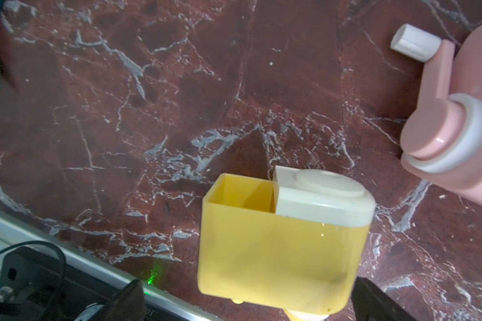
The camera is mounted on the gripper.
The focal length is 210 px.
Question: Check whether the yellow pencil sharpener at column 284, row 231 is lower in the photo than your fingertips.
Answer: no

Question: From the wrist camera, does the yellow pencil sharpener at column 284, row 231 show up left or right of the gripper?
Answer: right

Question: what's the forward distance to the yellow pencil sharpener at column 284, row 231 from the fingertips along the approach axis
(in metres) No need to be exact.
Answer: 0.01 metres

